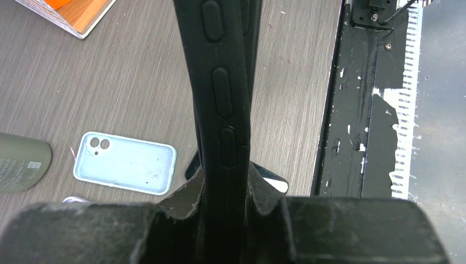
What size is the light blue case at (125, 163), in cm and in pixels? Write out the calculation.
Physical span ≈ 15.7 cm
Opposite edges: (77, 154), (173, 172)
Span in the image = √((173 - 77)² + (172 - 154)²) = 98 px
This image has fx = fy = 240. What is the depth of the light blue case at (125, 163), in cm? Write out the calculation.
Distance from the camera = focal length × physical span / span in the image = 240 × 15.7 / 98 = 38.4 cm
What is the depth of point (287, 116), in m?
0.377
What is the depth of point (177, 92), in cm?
39.0
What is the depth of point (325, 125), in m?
0.383
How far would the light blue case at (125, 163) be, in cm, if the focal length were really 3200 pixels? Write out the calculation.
Distance from the camera = focal length × physical span / span in the image = 3200 × 15.7 / 98 = 512.7 cm
